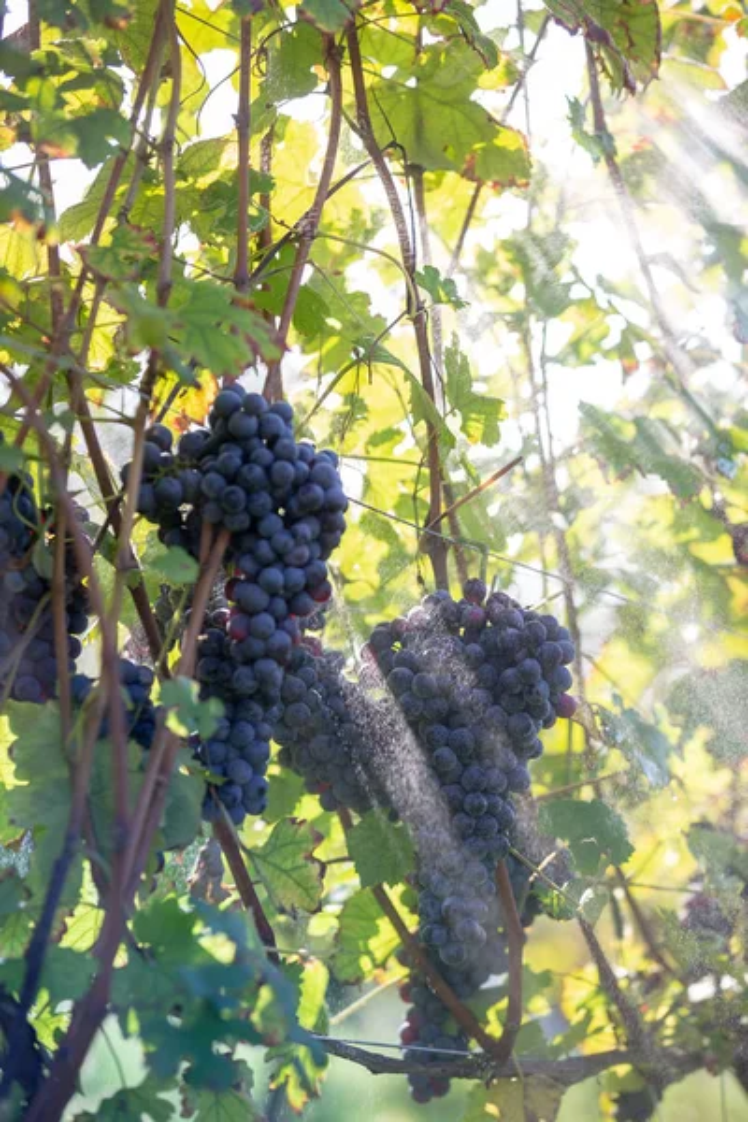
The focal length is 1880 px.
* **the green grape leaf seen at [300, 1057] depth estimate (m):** 0.88
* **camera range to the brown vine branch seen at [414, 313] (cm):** 100
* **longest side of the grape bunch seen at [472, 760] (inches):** 10
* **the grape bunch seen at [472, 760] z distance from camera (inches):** 35
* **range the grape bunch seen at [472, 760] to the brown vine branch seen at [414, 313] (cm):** 25
